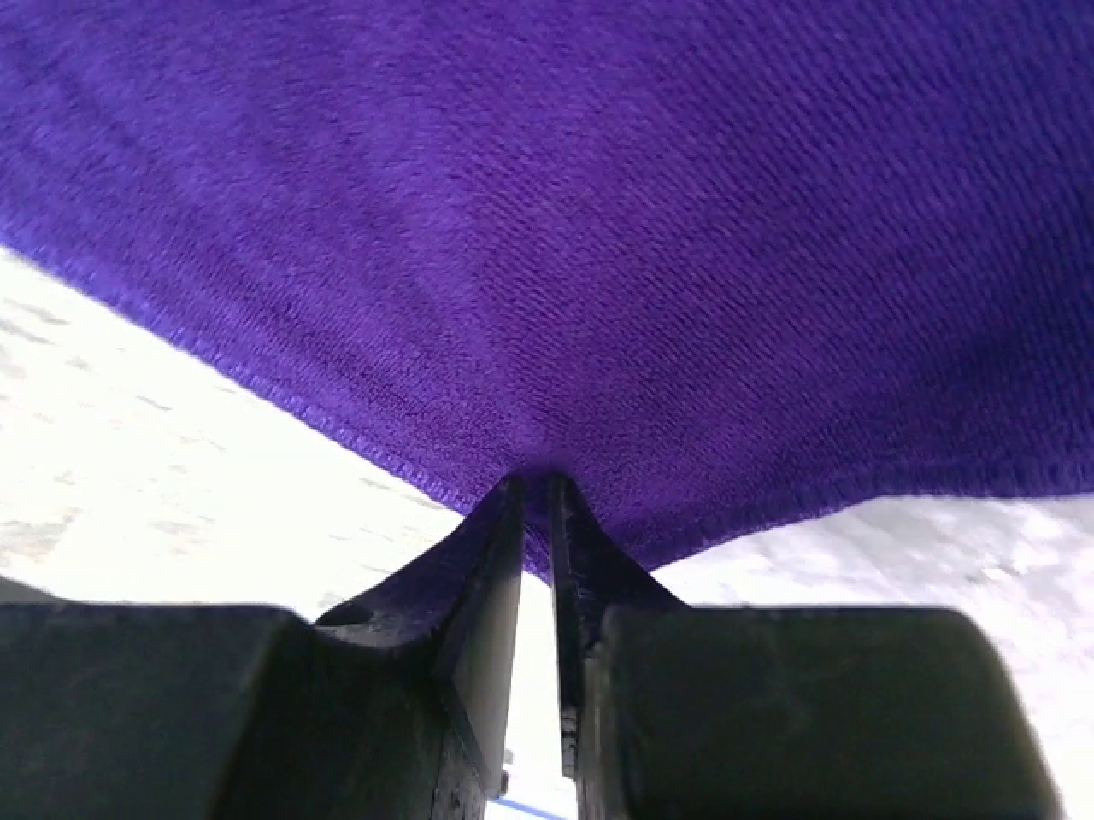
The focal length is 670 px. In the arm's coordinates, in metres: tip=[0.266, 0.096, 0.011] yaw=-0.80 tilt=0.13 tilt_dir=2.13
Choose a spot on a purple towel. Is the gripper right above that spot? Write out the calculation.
Purple towel: pixel (742, 263)
Where the gripper would land: (536, 489)
Offset right in the picture ≈ 0.033 m
Offset up in the picture ≈ 0.064 m
Picture right, in the arm's axes = (cos(yaw), sin(yaw)) = (cos(-0.80), sin(-0.80)) = (0.697, -0.717)
Picture up, in the arm's axes = (-sin(yaw), cos(yaw)) = (0.717, 0.697)
Move = offset right × picture right + offset up × picture up = 0.033 × (0.697, -0.717) + 0.064 × (0.717, 0.697) = (0.069, 0.021) m
Goal = tip + move = (0.266, 0.096) + (0.069, 0.021) = (0.335, 0.117) m
Distance to move = √(0.069² + 0.021²) = 0.072 m
Lined up (within 0.02 m)? 0.072 ≥ 0.02, so no
